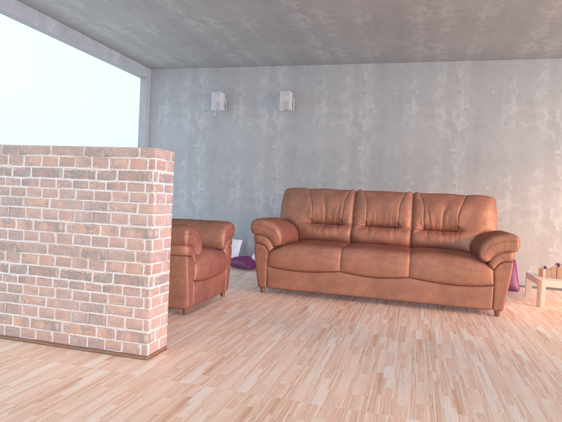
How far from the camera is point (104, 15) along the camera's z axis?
4.56 meters

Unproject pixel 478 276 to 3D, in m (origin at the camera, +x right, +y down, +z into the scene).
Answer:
(1.53, 0.51, 3.78)

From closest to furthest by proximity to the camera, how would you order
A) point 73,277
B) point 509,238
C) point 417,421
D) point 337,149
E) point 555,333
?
point 417,421
point 73,277
point 555,333
point 509,238
point 337,149

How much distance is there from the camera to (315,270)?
4136 millimetres

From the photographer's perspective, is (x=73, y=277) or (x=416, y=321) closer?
(x=73, y=277)

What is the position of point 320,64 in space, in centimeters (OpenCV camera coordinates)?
(48, -176, 583)

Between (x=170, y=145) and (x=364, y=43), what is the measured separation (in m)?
2.85

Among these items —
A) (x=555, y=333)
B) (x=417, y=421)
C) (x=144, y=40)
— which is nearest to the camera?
(x=417, y=421)

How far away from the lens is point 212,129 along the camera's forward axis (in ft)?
20.5

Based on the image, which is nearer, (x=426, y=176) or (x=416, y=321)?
(x=416, y=321)

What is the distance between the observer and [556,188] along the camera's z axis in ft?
17.1

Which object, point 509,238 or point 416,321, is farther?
point 509,238

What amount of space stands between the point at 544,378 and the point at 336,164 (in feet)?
12.2

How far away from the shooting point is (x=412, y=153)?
5.61m

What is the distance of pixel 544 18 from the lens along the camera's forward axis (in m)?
4.14

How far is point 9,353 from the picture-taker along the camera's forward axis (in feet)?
7.97

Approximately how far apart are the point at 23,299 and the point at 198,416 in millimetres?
1364

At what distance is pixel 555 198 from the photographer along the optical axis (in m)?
5.22

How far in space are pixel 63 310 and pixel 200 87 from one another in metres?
4.29

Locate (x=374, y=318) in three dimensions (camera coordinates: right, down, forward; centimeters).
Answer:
(68, 78, 354)

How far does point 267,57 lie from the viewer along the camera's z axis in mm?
5668

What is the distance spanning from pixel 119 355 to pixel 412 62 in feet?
15.1

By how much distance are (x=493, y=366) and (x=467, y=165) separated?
329 cm
